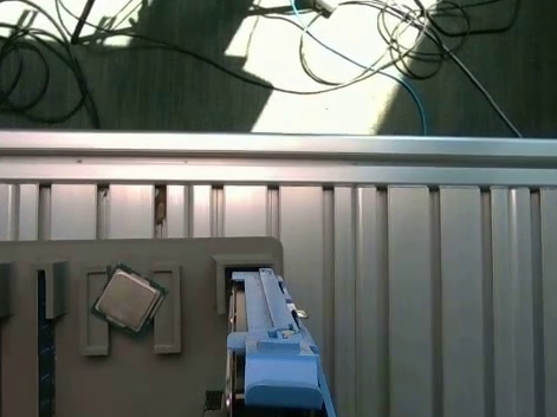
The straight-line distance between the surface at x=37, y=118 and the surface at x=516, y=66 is 1.257 meters.
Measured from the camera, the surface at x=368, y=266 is 0.343 meters away.
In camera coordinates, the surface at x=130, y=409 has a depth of 0.300 meters.
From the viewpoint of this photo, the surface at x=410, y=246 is 0.348 meters away.
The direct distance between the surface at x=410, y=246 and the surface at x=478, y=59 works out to 1.125 meters.
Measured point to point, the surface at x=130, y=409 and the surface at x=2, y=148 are 0.199 meters apart.
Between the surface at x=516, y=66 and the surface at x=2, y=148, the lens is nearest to the surface at x=2, y=148.
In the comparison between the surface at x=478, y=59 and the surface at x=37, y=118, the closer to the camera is the surface at x=37, y=118.
